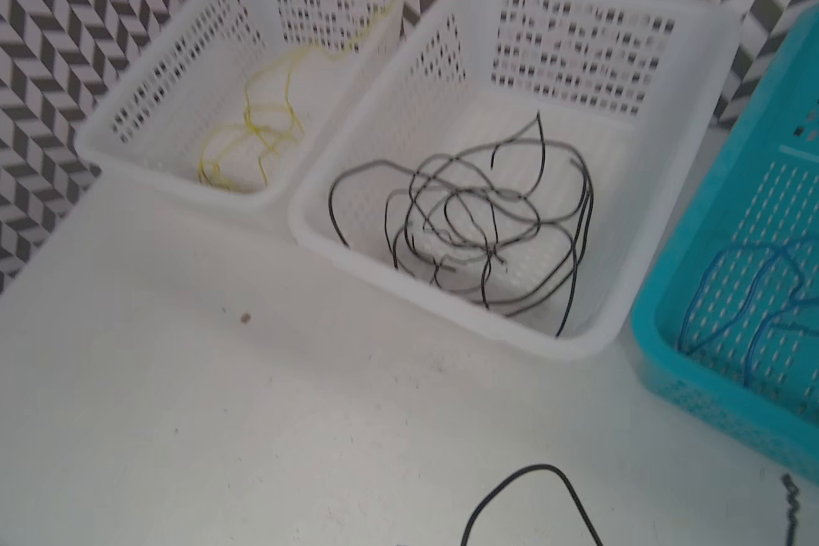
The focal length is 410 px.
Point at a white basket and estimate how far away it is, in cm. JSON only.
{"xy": [607, 56], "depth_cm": 39.3}
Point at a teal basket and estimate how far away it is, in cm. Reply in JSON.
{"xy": [781, 315], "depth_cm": 32.9}
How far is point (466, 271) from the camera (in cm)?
42.6
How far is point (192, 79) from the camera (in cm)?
53.9
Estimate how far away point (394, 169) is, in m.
0.434
